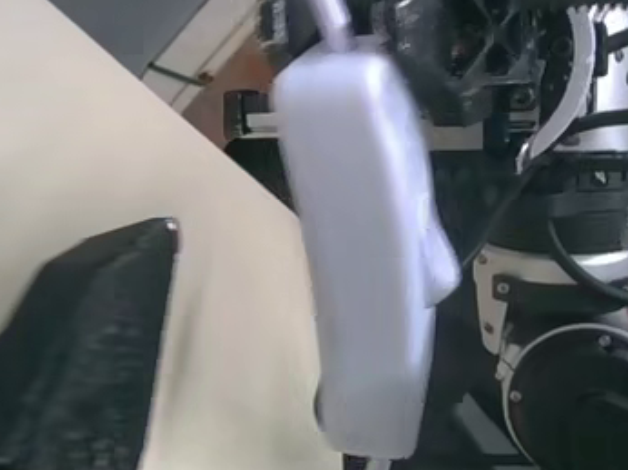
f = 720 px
What is the distance between the camera and the spot at x=578, y=51? Measure in millimetres. Return JSON.
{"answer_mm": 187}
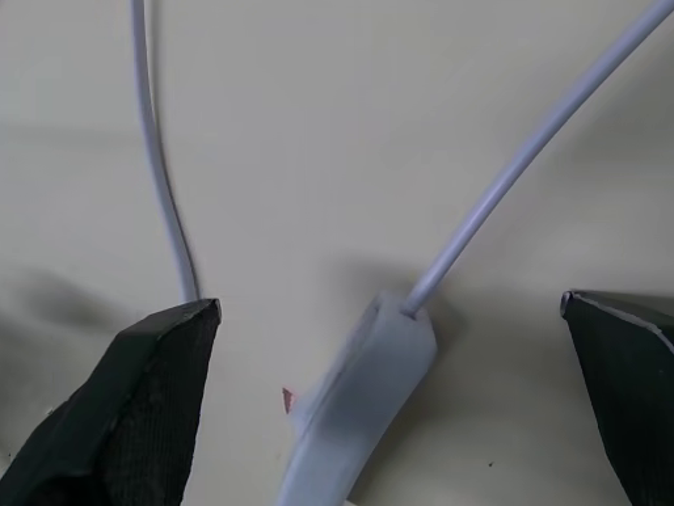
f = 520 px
What is the distance between the camera and the spot at x=466, y=497? Measure in millimetres. Return JSON.
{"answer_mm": 115}
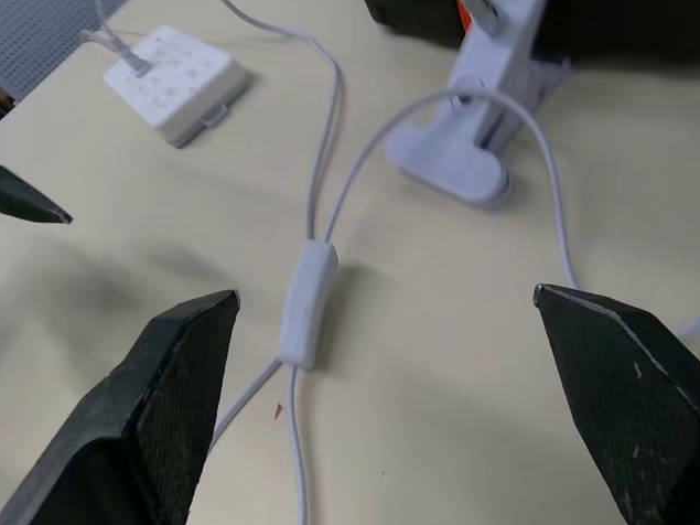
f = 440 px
What is the distance between the camera and the spot at x=652, y=360? Measure in millimetres. Return JSON.
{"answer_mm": 65}
